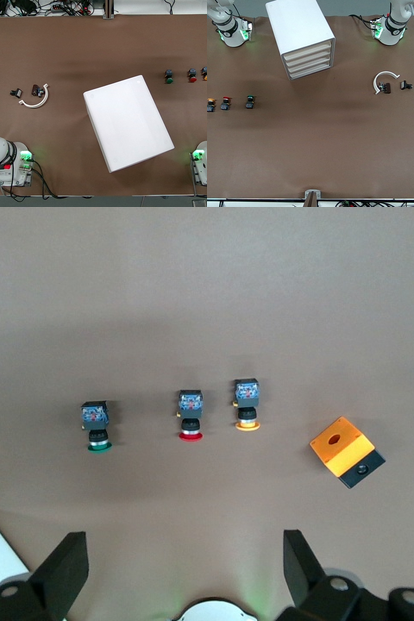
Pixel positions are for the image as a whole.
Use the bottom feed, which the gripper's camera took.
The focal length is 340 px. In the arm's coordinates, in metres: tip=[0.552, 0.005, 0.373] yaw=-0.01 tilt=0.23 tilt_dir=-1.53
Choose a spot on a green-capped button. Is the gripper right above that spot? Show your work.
Green-capped button: at (96, 425)
Spot straight below the gripper: (194, 370)
Offset right in the picture ~ -0.151 m
Offset up in the picture ~ -0.076 m
Picture right, in the arm's axes = (cos(yaw), sin(yaw)) = (cos(-0.01), sin(-0.01)) = (1.000, -0.010)
Picture up, in the arm's axes = (-sin(yaw), cos(yaw)) = (0.010, 1.000)
Move = offset right * picture right + offset up * picture up = -0.151 * (1.000, -0.010) + (-0.076) * (0.010, 1.000) = (-0.152, -0.074) m
New position = tip + move = (0.552, 0.005) + (-0.152, -0.074) = (0.400, -0.069) m
Length of the move = sqrt((-0.152)**2 + (-0.074)**2) = 0.169 m
Lined up (within 0.02 m)? 0.169 >= 0.02, so no
